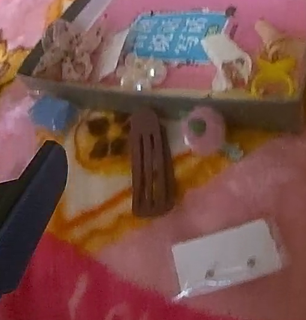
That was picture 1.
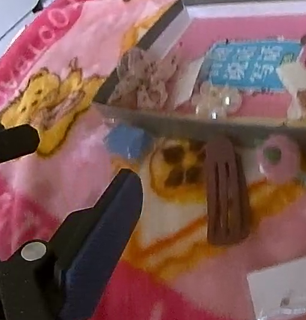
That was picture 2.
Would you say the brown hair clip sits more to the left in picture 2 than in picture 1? no
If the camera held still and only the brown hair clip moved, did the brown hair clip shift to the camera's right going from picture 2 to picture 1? no
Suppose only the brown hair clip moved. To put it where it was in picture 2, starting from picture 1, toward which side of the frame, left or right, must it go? right
